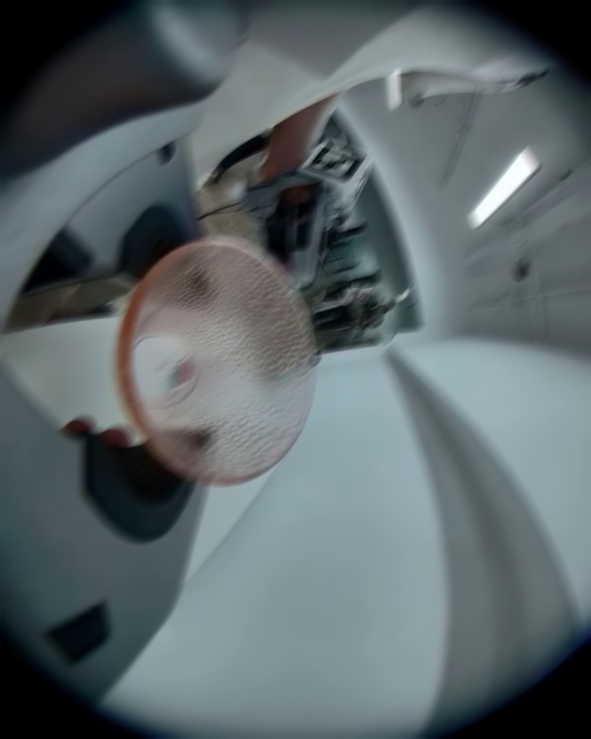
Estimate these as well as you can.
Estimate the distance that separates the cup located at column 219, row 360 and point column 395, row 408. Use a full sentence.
distance from the cup located at column 219, row 360 to point column 395, row 408 is roughly 120.8 cm
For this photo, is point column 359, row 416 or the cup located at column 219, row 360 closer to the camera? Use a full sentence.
Comparing how far point column 359, row 416 and the cup located at column 219, row 360 are from the camera, the nearer is the cup located at column 219, row 360.
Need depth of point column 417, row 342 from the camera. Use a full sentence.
Point column 417, row 342 sits 291.3 cm from the camera.
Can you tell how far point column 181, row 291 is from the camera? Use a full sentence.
From the lens, point column 181, row 291 is about 8.3 cm away.
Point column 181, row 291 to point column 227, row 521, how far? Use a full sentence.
The vector from point column 181, row 291 to point column 227, row 521 has a length of 58.9 cm.
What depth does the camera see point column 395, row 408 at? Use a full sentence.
The distance between the lens and point column 395, row 408 is 105.8 cm.
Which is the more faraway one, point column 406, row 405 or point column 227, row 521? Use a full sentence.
Of point column 406, row 405 and point column 227, row 521, the more remote from the camera is point column 406, row 405.
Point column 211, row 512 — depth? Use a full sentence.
From the lens, point column 211, row 512 is about 35.0 cm away.
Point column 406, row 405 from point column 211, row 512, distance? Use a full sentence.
Point column 406, row 405 and point column 211, row 512 are 117.9 cm apart.
